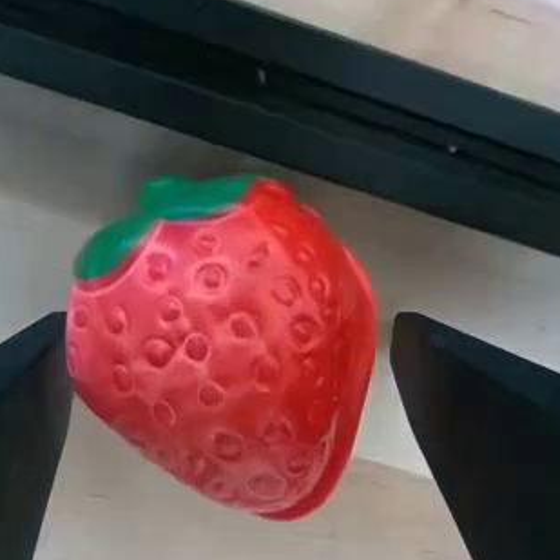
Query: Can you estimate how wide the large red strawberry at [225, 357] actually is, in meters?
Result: Just about 0.043 m.
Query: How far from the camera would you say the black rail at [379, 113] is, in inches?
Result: 3.5 in or so.
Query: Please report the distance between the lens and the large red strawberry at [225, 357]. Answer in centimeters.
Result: Close to 7.2 cm.
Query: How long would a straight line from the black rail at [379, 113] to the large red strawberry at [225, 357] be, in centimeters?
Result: 4.4 cm or so.
